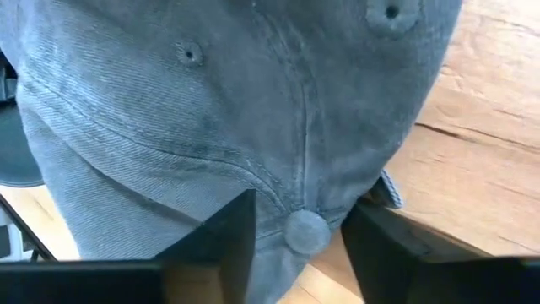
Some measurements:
**please estimate depth for the top button at (305, 232)
Report lengths in centimetres. Roughly is fine.**
10

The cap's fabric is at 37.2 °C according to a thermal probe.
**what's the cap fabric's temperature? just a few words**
37.2 °C

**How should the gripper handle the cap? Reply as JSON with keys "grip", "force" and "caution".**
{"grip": "pinch a fold of the fabric", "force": "light to moderate", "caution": "avoid snagging the stitching or eyelets"}

**how far away is point (46, 243) from the camera in this shot
Report lengths in centimetres. Roughly is fine.**
29

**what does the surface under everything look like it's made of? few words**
Wood, or a wood-look material

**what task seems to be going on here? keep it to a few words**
Grasping or handling a cap

